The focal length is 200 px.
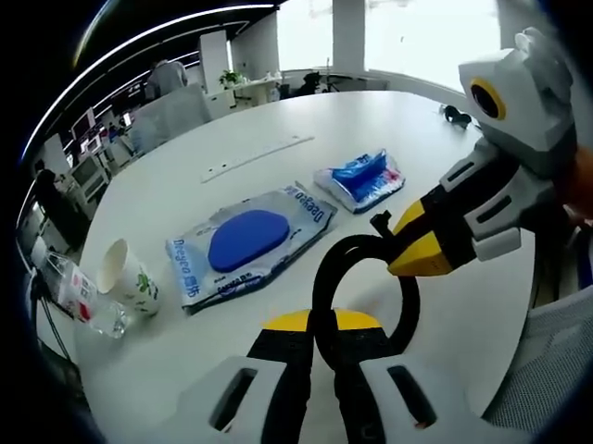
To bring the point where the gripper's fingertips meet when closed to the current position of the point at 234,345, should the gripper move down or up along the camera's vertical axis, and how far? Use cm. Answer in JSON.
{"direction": "down", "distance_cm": 6.5}

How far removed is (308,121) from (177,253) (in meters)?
0.538

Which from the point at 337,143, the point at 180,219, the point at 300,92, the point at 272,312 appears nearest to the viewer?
the point at 272,312

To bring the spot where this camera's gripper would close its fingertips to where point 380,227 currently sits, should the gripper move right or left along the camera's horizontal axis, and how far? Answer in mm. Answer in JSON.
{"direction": "right", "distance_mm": 52}

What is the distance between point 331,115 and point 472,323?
69.4cm

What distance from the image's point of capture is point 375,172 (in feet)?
1.020

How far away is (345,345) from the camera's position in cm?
6.8

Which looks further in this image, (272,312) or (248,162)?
(248,162)

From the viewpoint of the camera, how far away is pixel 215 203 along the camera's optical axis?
0.301m

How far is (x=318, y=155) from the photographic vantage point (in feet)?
1.282

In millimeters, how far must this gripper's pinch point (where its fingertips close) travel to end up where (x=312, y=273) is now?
86

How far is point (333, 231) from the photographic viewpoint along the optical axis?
9.82 inches

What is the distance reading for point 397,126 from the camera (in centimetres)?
54.6

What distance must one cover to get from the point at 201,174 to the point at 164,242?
7.63 inches

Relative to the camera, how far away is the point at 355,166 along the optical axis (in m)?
0.340

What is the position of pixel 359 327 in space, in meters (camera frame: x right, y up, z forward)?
(0.020, -0.046, 0.080)

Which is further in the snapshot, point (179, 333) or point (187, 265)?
point (187, 265)

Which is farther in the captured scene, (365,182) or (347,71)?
(347,71)

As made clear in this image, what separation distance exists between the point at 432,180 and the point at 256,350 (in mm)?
389

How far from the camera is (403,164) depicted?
368 mm

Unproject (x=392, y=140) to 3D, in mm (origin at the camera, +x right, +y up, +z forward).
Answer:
(202, 232, 455)

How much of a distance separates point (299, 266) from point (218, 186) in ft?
0.786

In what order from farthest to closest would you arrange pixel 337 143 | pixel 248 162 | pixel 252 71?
pixel 252 71
pixel 337 143
pixel 248 162

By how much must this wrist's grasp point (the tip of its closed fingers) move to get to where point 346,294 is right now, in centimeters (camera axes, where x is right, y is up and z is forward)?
(3.4, -1.8, 6.7)

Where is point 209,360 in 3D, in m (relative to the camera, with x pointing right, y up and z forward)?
(-0.105, -0.132, 0.140)

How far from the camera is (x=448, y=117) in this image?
70.8 cm

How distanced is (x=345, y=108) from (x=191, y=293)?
2.611ft
